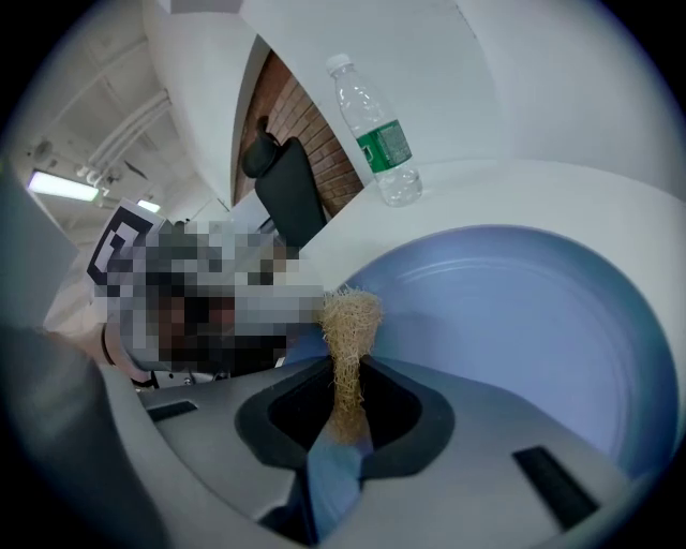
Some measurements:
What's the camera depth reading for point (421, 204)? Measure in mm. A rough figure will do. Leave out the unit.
213

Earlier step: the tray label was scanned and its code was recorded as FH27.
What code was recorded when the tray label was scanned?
FH27

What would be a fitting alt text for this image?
A gripper holds a tan, fibrous item beside a blue plate on a white table.

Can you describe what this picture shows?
A fisheye view shows a grey gripper with a tan, stringy item between its jaws, next to a blue plate and a clear bottle with a green label, with a black chair and a brick wall behind.

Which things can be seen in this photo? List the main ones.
Plastic bottle, blue plate, fibrous tan item, gripper, black chair, white table

